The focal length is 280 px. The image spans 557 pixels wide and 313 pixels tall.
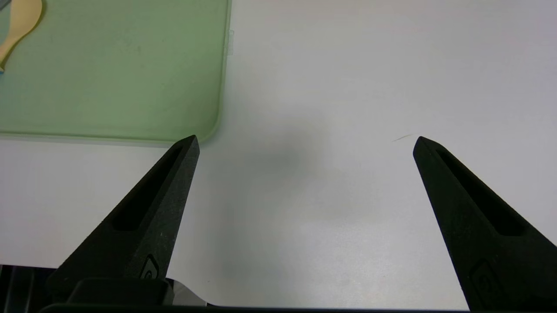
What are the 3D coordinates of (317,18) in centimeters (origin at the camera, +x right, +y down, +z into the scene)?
(4.3, -16.4, 32.9)

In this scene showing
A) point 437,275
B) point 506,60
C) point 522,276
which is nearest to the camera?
point 522,276

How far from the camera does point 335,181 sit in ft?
1.00

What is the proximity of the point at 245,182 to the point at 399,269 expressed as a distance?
0.18 meters

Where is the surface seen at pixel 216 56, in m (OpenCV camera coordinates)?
(-0.075, -0.118, 0.327)

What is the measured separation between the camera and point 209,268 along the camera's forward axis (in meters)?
0.30

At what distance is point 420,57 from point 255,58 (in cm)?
18.7

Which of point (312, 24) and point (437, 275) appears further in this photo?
point (312, 24)

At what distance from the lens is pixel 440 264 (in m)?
0.29

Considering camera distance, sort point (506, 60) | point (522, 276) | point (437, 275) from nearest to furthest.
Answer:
1. point (522, 276)
2. point (437, 275)
3. point (506, 60)

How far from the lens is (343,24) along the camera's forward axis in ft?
1.07

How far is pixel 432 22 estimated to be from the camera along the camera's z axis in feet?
1.05

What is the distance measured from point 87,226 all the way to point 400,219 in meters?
0.34

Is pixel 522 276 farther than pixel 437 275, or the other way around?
pixel 437 275

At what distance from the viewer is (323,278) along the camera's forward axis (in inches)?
11.53

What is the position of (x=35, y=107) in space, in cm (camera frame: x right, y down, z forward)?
(-28.9, -6.0, 32.9)

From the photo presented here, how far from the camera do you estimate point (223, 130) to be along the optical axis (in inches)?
12.47

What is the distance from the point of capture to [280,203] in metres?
0.30

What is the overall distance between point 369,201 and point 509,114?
180 millimetres

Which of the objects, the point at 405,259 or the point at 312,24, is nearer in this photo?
the point at 405,259

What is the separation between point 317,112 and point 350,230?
13.2 centimetres

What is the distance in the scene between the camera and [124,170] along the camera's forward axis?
317 mm

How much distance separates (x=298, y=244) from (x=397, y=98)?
0.19 m
